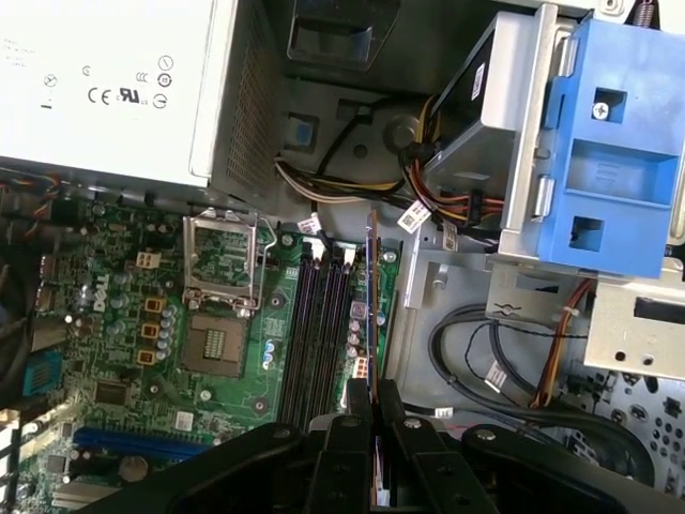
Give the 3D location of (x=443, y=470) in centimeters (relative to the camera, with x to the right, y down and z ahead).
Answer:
(2.0, 4.2, 8.5)

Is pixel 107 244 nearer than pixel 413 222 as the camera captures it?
No

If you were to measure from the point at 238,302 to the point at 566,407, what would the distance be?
22.6cm

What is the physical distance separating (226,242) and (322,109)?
11.6 centimetres

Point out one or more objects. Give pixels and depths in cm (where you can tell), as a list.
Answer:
- blue drive bracket [610,160]: 14.6 cm
- ram [373,290]
- grey power supply box [107,86]: 14.8 cm
- processor socket [219,342]: 29.5 cm

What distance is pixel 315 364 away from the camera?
292 millimetres

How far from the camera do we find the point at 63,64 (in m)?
0.148

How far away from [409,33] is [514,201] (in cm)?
9.7

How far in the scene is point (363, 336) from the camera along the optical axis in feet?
0.947

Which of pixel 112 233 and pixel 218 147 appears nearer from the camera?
pixel 218 147

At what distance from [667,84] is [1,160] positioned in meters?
0.242

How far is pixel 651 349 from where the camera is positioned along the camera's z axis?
152 millimetres

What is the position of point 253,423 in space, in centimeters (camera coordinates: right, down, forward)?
(-6.4, 11.5, 29.8)

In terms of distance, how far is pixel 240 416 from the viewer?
0.298m

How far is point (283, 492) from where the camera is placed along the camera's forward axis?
98 mm

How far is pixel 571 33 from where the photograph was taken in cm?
14.6

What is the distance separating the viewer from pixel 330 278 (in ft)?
0.946
